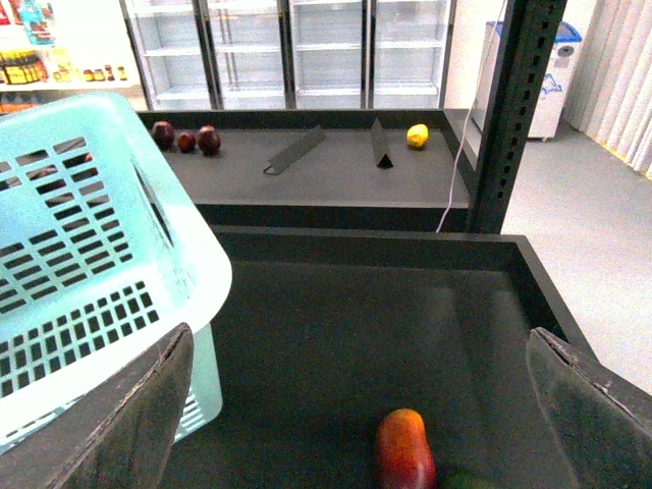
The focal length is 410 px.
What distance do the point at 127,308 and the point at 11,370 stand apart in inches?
4.65

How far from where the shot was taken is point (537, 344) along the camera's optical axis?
9.6 cm

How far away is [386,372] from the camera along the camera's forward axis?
596mm

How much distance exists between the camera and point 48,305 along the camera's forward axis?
1.373 feet

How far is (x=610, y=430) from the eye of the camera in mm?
74

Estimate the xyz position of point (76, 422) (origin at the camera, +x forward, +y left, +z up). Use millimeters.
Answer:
(67, 41, -29)

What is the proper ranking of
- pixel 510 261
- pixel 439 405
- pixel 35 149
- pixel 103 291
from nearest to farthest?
pixel 35 149 < pixel 103 291 < pixel 439 405 < pixel 510 261

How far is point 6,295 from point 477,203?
0.736m

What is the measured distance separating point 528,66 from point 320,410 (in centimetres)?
58.8

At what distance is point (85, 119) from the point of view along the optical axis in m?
0.346

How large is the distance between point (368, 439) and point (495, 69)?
601 mm

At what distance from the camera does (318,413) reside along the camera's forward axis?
53.8cm

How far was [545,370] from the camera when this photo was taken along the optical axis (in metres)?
0.092

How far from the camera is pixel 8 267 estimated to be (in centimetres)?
38.7

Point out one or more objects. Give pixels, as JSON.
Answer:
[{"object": "dark table", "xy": [336, 307]}]

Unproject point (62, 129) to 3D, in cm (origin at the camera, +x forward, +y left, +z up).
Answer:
(34.2, 22.5, 10.2)

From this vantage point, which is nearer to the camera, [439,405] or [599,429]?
[599,429]

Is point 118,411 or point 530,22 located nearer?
point 118,411
